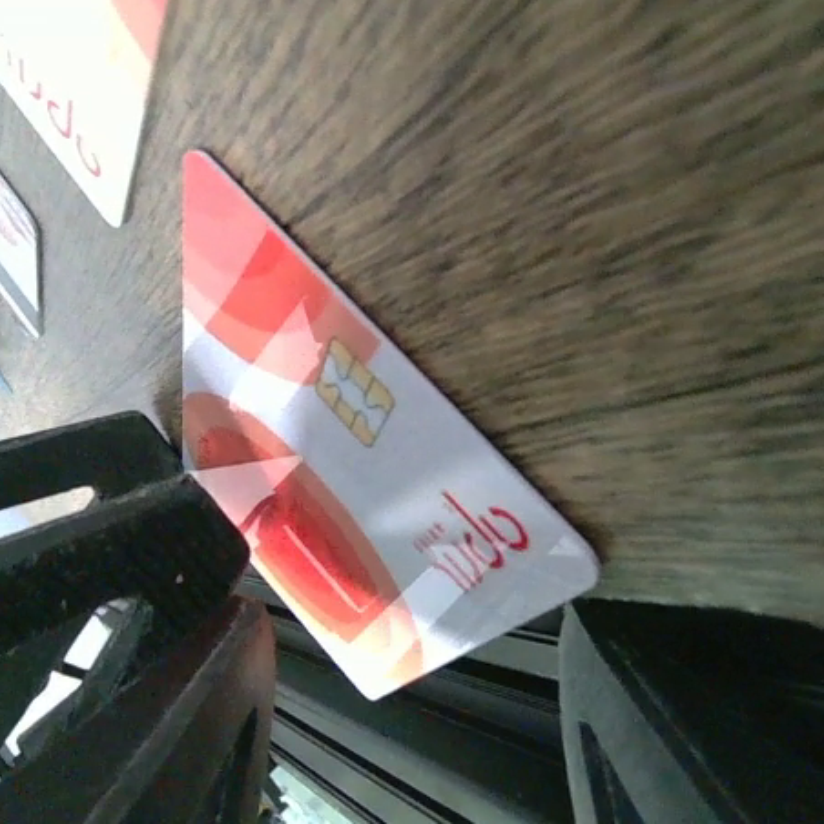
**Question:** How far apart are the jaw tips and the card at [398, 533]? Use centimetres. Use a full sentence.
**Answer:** The gap from the gripper tips to the card at [398, 533] is around 2.3cm.

